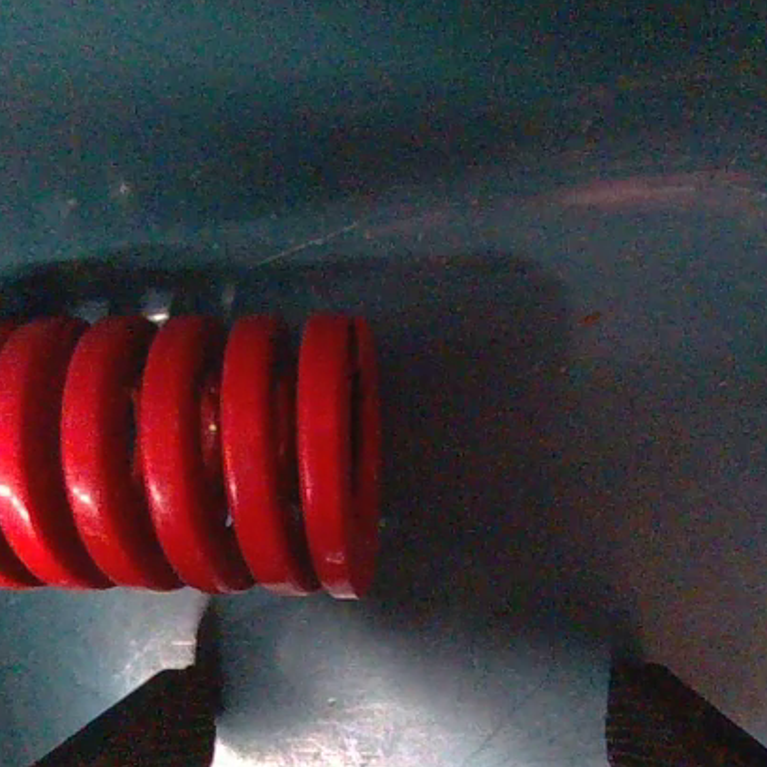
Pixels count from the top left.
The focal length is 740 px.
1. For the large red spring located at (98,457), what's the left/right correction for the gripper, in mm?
left: 30 mm
